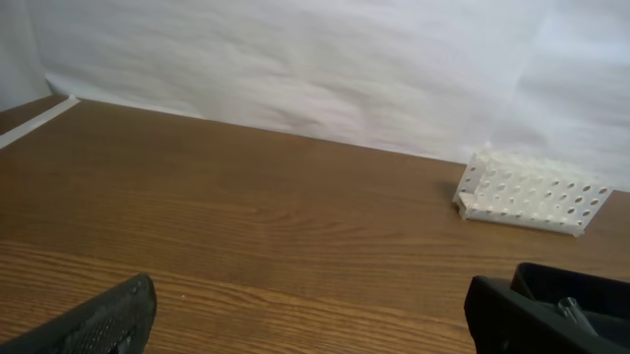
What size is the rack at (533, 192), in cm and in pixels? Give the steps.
Actual size ~ 20.0 cm
Opposite edges: (460, 181), (604, 204)
Size in pixels = sqrt((604 - 460)**2 + (204 - 181)**2) = 146 px
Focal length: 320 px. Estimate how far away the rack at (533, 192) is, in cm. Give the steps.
Distance from the camera = focal length * actual size / size in pixels = 320 * 20.0 / 146 = 43.8 cm
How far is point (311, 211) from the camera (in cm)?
42.8
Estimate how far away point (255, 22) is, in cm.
54.7
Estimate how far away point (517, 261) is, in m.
0.399
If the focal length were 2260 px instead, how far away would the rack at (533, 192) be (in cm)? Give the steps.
Distance from the camera = focal length * actual size / size in pixels = 2260 * 20.0 / 146 = 309.6 cm
